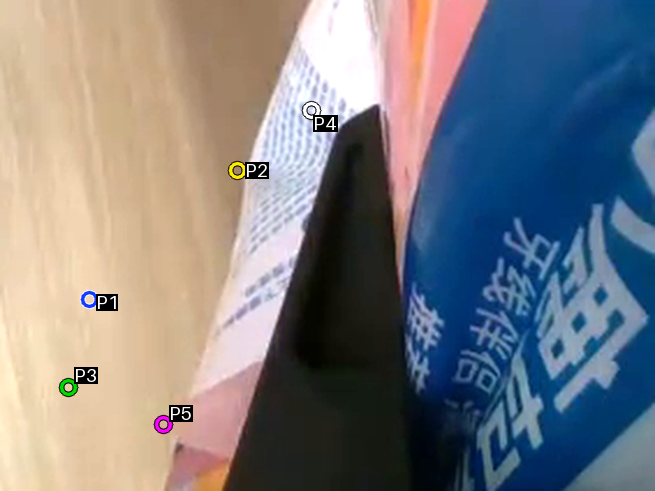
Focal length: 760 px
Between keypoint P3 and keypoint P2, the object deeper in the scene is keypoint P2.
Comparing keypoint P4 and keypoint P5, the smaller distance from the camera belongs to keypoint P4.
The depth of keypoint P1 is 40.1 centimeters.
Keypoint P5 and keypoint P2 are 15.8 centimeters apart.
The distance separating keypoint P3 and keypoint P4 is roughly 30.7 centimeters.
